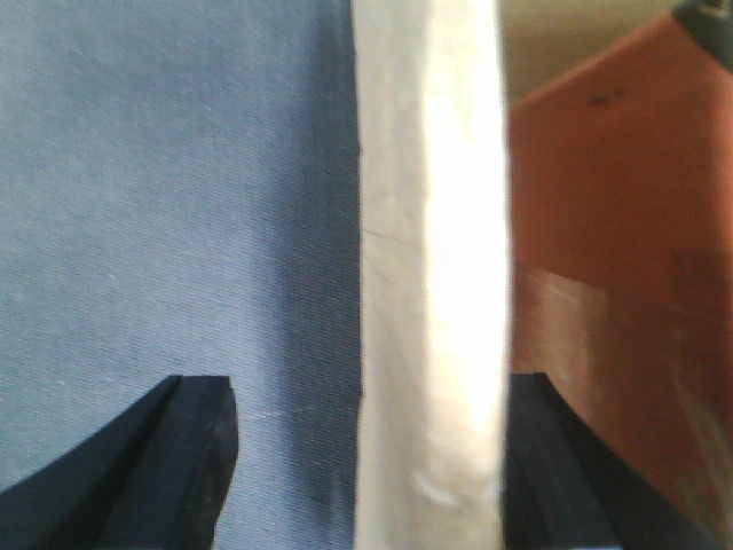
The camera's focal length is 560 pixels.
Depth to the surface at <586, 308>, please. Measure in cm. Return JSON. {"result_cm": 16.5}
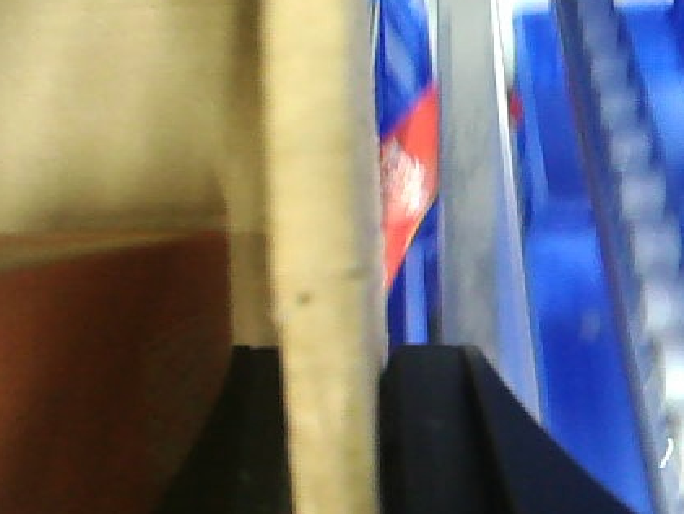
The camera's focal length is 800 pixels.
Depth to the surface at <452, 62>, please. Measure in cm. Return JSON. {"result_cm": 46.3}
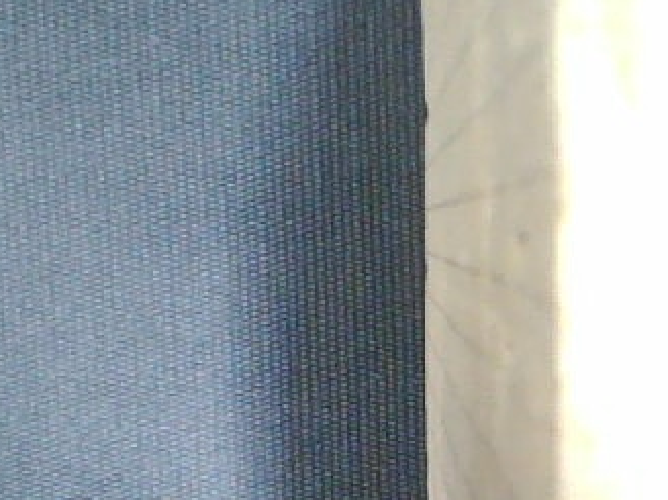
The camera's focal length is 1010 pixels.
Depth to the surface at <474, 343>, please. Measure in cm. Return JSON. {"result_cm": 10.4}
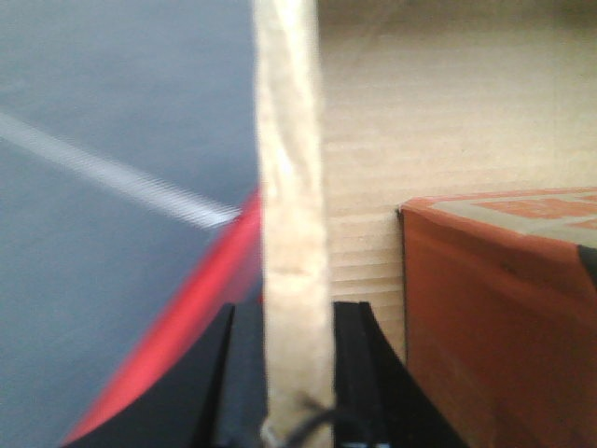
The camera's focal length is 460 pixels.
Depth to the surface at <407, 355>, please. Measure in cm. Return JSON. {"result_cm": 25.2}
